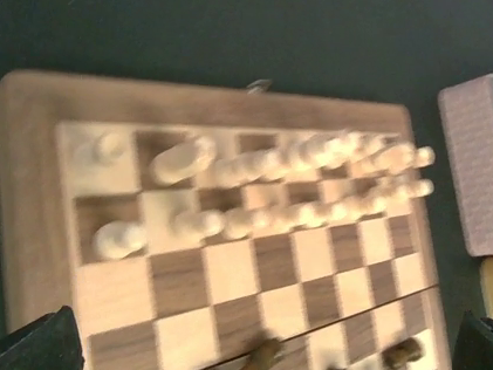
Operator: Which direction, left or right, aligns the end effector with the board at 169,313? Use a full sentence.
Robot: Aligning the TCP with the board at 169,313 requires a shift to the left.
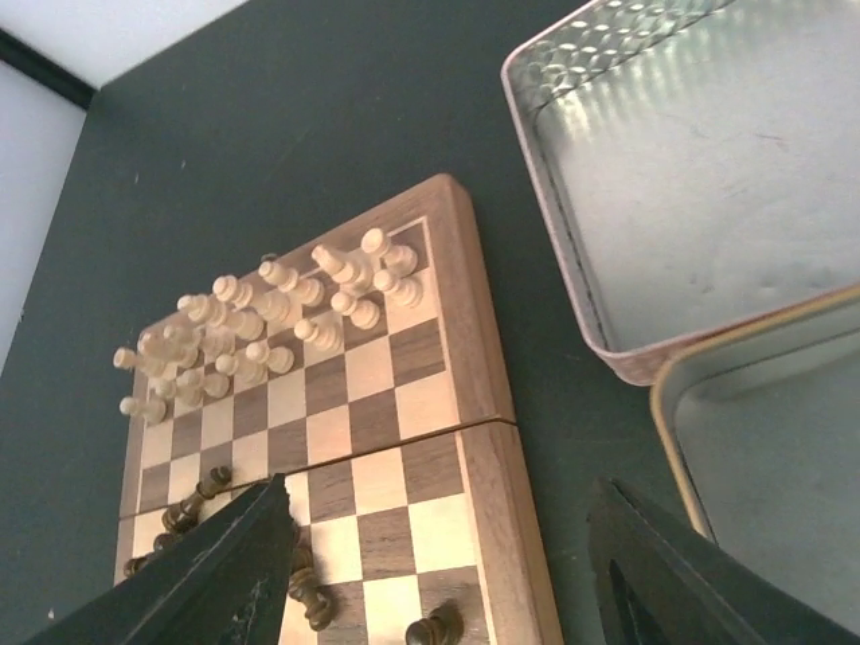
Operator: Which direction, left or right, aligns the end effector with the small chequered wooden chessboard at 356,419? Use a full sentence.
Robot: Aligning the TCP with the small chequered wooden chessboard at 356,419 requires a shift to the left.
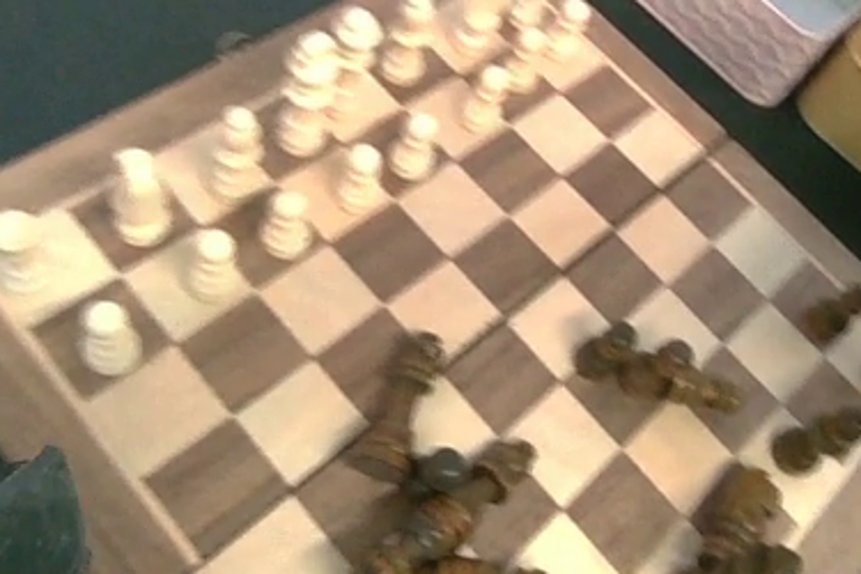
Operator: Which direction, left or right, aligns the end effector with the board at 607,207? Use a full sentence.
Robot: Aligning the TCP with the board at 607,207 requires a shift to the right.
